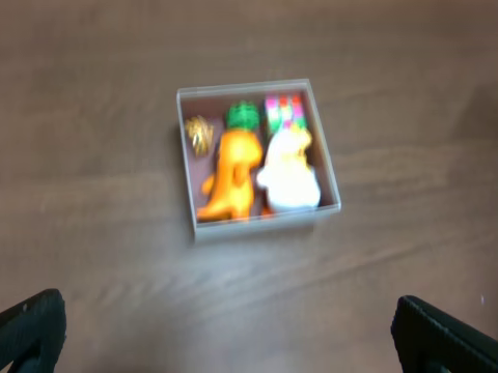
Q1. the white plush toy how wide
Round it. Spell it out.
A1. seven centimetres

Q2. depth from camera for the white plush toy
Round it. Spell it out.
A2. forty-five centimetres

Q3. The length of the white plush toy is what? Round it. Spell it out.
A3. eleven centimetres

